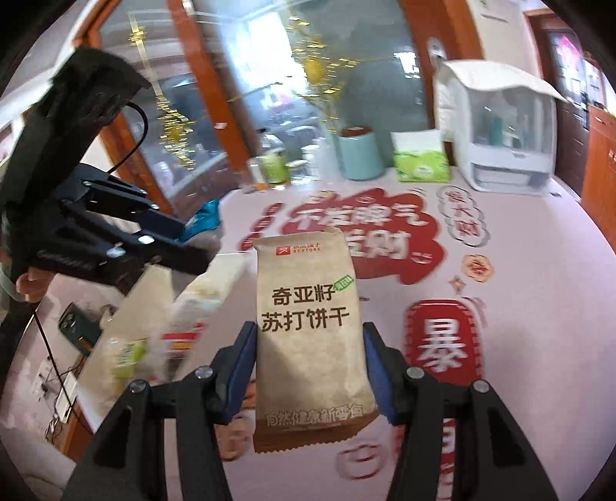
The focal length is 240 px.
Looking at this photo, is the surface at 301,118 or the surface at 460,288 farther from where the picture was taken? the surface at 301,118
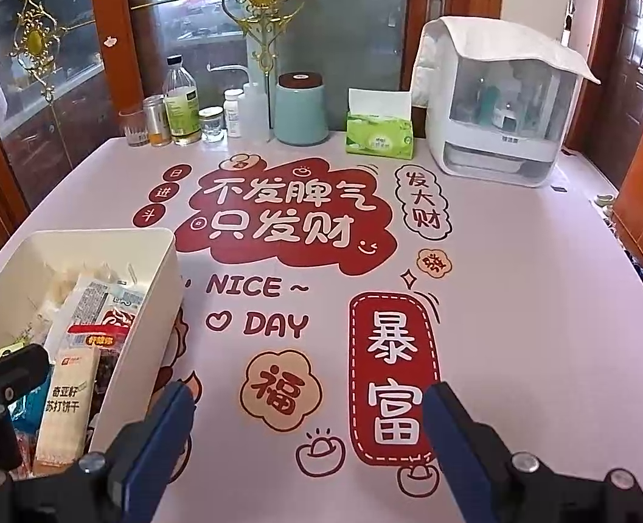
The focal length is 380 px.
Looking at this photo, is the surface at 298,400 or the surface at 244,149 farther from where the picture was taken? the surface at 244,149
